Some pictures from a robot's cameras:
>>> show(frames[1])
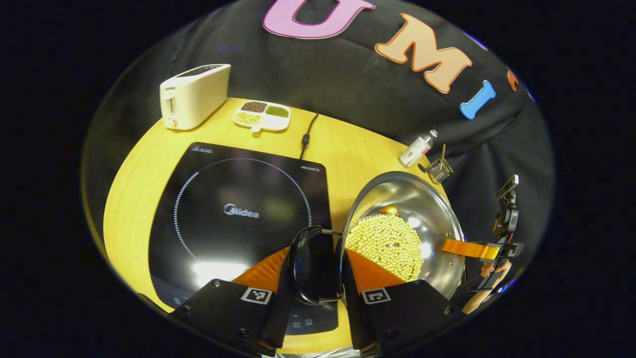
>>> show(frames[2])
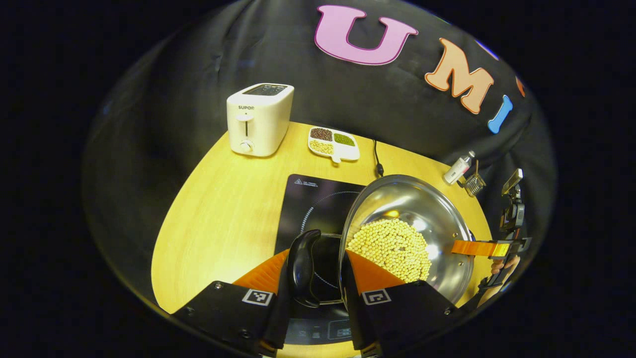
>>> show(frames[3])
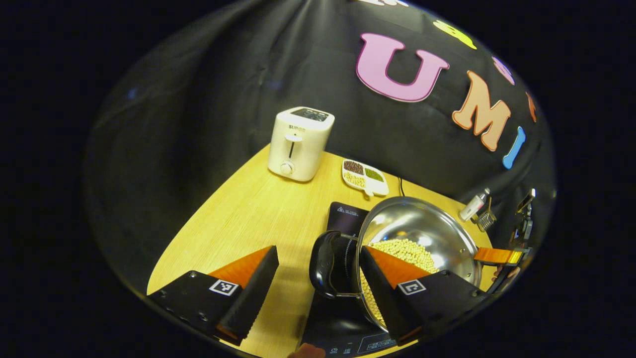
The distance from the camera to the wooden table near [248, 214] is 25.3 cm.
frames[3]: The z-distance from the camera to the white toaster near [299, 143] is 31.4 cm.
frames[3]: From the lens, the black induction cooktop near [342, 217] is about 25.6 cm away.
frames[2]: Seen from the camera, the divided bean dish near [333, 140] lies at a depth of 46.0 cm.
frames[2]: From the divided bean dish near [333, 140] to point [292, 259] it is 41.3 cm.
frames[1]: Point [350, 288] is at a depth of 7.5 cm.
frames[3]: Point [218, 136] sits 45.0 cm from the camera.
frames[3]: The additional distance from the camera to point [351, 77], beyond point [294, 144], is 6.9 cm.
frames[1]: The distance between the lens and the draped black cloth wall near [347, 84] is 40.2 cm.
